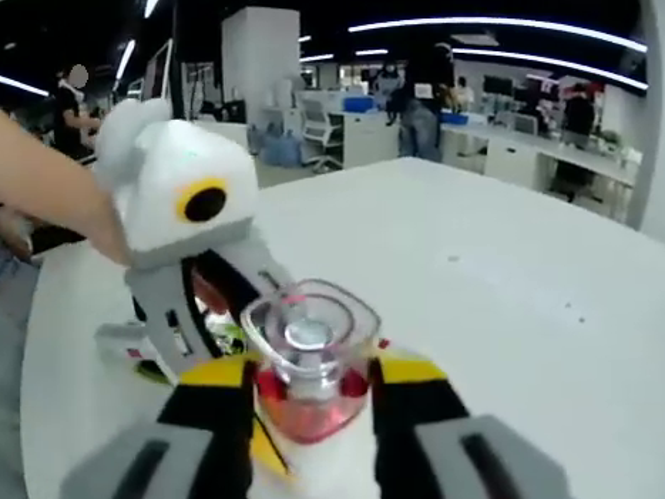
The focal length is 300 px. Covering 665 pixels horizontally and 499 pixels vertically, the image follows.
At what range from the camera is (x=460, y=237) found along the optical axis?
1.636 feet

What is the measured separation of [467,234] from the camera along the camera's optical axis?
20.13 inches

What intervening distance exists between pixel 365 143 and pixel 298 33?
110.47 inches

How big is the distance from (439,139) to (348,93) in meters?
1.40

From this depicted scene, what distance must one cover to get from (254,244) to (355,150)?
9.560 ft

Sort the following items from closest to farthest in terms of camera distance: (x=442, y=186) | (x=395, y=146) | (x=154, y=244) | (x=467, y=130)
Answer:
1. (x=154, y=244)
2. (x=442, y=186)
3. (x=467, y=130)
4. (x=395, y=146)

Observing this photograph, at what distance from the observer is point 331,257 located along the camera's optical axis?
444 millimetres

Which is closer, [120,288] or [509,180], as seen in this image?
[120,288]

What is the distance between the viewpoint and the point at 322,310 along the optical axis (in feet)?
0.34

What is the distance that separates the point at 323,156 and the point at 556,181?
259.6 cm

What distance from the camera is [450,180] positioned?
2.683ft

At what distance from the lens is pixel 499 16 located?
280.6 cm

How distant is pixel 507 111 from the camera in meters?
4.13

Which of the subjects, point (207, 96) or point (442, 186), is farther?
point (207, 96)

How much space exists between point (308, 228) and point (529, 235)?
437 millimetres

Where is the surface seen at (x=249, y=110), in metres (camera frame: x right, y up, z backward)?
(-1.216, 2.053, -3.972)

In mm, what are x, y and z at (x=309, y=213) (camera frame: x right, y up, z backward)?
(-45, 71, -584)

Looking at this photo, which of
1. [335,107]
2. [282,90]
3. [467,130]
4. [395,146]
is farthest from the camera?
[282,90]

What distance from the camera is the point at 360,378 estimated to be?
0.336ft

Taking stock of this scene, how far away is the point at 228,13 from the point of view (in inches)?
135.17

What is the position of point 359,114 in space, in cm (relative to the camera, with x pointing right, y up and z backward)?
(28.1, 131.9, -272.8)

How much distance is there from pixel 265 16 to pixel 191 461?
16.459ft

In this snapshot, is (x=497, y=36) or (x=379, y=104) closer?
(x=379, y=104)
